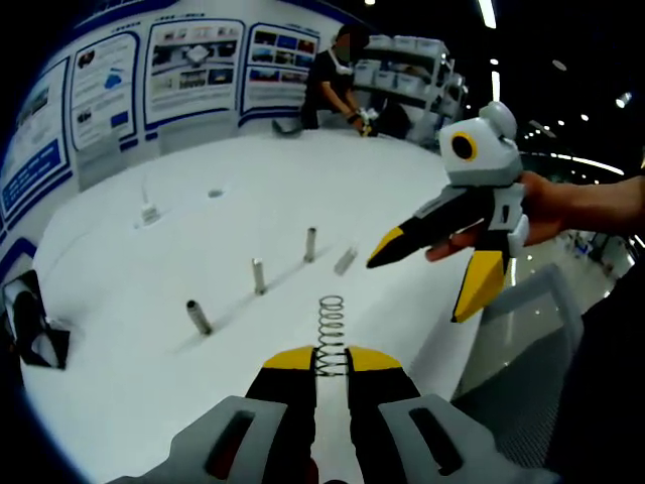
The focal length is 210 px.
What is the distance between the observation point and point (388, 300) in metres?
0.293

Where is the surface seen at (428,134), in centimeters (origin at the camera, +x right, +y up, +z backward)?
(134.4, 147.1, -229.2)

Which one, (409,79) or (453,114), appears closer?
(409,79)

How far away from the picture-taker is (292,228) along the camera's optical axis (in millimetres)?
393

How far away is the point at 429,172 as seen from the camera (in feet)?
2.915

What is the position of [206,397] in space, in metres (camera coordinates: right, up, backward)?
(-0.124, -0.156, -0.154)

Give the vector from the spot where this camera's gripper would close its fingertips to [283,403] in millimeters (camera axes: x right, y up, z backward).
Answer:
(-17, 7, 60)

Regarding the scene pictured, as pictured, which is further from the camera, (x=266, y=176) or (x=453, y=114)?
(x=453, y=114)

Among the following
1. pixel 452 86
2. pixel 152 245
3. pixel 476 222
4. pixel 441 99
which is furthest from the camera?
pixel 441 99

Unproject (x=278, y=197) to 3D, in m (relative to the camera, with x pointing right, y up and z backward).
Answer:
(-0.110, 0.115, -0.478)

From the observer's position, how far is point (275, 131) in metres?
0.957

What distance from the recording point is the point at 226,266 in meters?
0.298

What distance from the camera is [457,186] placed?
0.597 feet

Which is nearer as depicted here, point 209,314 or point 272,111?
point 209,314

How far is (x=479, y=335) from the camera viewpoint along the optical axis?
274 mm

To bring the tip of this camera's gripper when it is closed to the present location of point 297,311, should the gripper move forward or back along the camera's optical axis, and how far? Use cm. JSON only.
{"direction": "forward", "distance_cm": 14.6}

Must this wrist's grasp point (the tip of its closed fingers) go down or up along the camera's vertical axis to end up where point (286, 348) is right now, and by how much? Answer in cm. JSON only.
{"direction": "down", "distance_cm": 5.6}

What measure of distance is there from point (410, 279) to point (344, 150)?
75.3 centimetres

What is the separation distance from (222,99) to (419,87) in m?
2.120

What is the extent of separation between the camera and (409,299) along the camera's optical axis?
29.8 cm

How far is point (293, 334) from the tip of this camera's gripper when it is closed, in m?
0.134

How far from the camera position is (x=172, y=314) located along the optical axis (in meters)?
0.218

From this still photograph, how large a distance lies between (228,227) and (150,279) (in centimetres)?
17.5

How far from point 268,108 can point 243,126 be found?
14.29 inches

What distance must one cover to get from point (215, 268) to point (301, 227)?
177 mm

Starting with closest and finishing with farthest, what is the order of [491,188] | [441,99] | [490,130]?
[490,130] → [491,188] → [441,99]

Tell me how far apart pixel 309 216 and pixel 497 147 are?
0.360 meters
